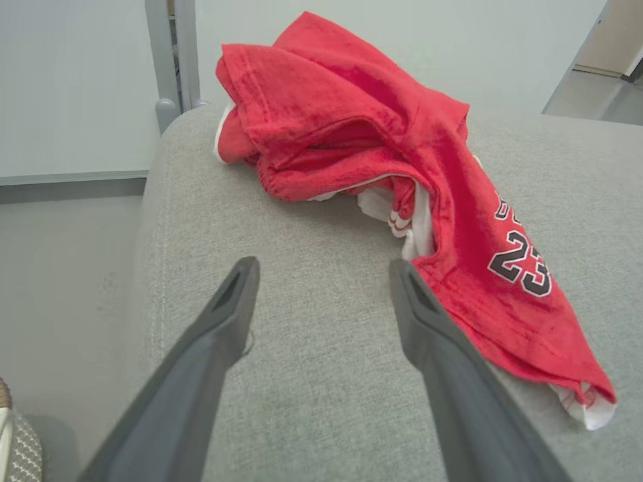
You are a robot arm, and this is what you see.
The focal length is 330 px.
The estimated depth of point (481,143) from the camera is 382 mm.
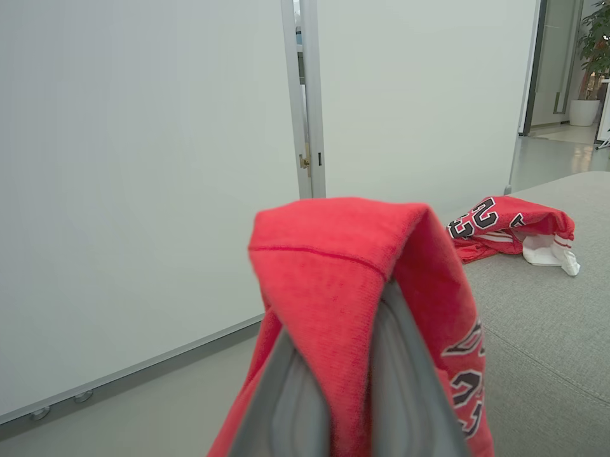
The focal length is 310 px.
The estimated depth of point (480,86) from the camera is 1008 mm.
